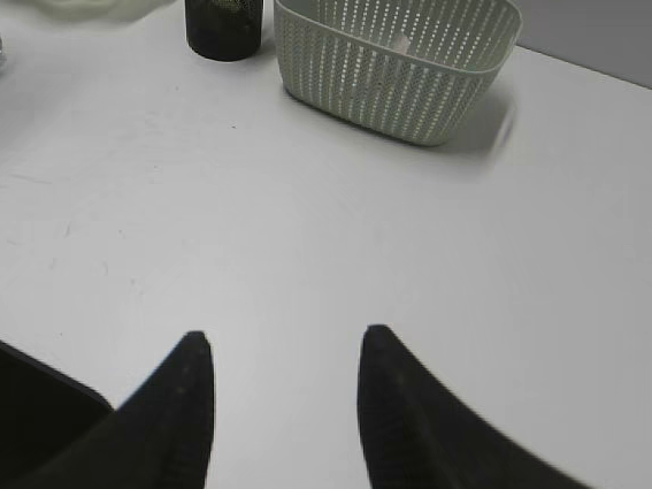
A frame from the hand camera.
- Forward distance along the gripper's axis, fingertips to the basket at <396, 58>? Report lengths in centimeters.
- 37.0cm
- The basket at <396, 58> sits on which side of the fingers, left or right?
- Right
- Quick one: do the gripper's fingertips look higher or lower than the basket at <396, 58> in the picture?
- Lower
